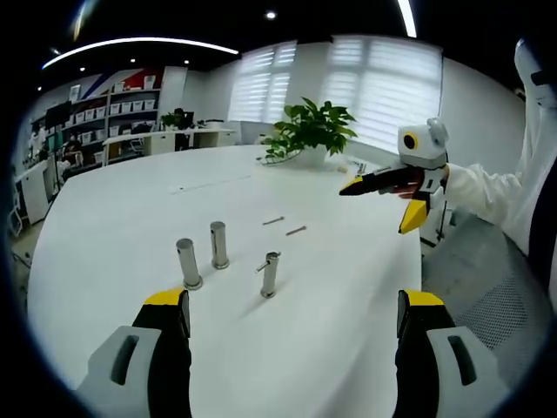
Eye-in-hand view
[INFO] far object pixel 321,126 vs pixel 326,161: pixel 326,161
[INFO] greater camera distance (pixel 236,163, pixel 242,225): pixel 236,163
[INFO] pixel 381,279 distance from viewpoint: 264 mm
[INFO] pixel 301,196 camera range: 526 mm
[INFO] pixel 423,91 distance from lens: 1502 mm
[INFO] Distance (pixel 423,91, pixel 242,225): 2627 mm
